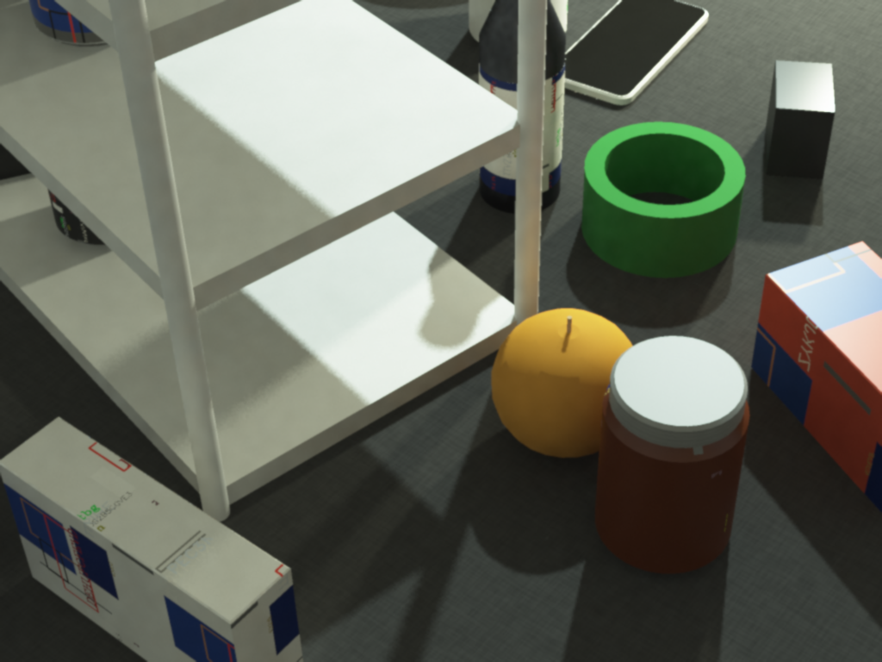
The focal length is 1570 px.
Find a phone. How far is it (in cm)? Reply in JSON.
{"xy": [630, 47], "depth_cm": 117.3}
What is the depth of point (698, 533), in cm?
79.3
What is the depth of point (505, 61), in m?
0.966
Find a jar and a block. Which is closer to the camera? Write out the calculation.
Jar: pixel (671, 453), depth ≈ 75.5 cm
Block: pixel (799, 119), depth ≈ 103.4 cm
Comparison: 75.5 < 103.4
Closer to the camera: jar
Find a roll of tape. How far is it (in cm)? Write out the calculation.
Pixel: (656, 227)
Edges: (583, 195), (741, 204)
Apparent size = √((741 - 583)² + (204 - 195)²) = 158 px
True size ≈ 9.8 cm
Distance from the camera = focal length · true size / apparent size = 1570 · 9.8 / 158 = 97.4 cm
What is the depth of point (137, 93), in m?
0.664
